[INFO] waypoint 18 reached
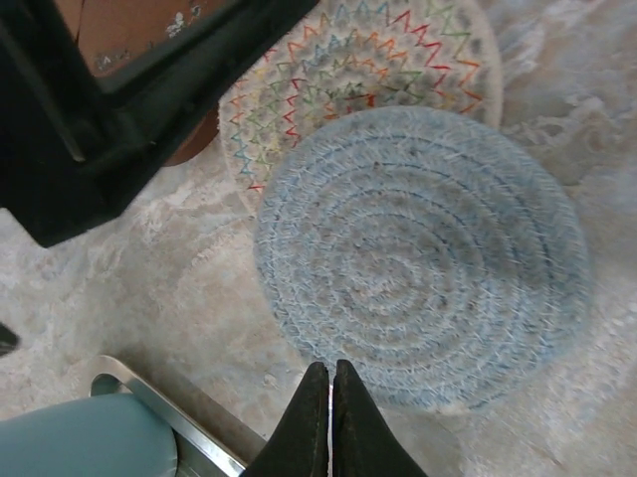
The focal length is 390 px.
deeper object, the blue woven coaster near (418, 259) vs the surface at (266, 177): the surface at (266, 177)
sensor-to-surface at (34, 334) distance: 293 millimetres
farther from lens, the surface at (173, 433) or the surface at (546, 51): the surface at (173, 433)
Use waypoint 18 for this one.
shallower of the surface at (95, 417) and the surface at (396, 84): the surface at (396, 84)
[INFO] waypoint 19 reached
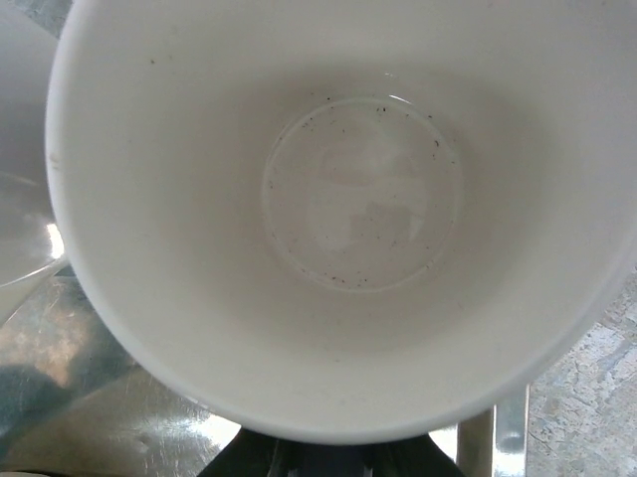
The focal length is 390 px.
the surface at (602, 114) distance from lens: 65 millimetres
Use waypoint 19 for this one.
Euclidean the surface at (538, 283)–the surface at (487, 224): 40 millimetres
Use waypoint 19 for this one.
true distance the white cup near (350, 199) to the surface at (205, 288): 72 millimetres
